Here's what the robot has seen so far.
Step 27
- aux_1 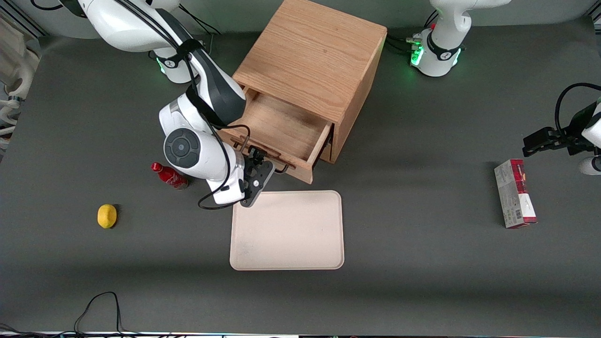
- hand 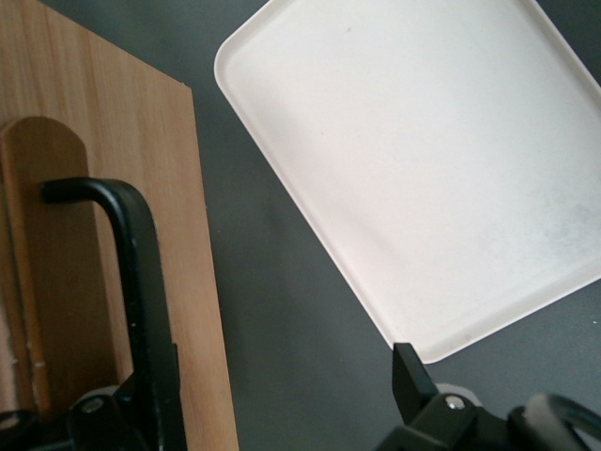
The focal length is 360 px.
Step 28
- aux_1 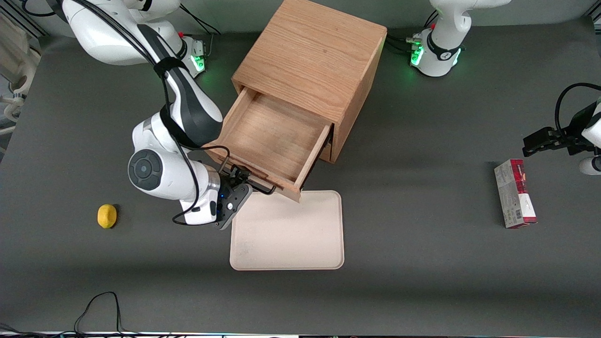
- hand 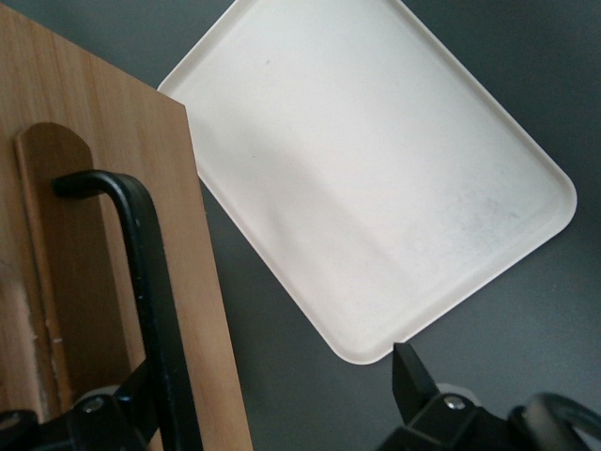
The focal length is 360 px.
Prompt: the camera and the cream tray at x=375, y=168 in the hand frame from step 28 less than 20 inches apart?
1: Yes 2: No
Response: 1

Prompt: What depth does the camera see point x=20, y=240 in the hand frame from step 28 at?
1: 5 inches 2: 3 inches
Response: 1

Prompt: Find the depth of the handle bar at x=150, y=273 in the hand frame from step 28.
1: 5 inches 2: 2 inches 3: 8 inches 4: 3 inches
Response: 1

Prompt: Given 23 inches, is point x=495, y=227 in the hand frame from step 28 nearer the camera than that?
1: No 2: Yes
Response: 2

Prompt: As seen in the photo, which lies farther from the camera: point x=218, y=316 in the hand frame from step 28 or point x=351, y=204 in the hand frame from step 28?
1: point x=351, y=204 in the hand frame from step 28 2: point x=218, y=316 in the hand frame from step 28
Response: 1

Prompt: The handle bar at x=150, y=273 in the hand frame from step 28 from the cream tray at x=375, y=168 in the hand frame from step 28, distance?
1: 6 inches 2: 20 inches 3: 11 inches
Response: 3

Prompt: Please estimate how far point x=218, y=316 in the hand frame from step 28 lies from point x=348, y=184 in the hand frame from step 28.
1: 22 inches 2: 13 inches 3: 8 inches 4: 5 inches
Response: 3

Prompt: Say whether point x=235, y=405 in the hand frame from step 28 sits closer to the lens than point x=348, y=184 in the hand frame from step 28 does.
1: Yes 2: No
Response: 1

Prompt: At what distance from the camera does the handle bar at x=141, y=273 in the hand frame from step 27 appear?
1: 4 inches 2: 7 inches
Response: 1

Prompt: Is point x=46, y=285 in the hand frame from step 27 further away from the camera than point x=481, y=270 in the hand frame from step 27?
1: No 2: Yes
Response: 1

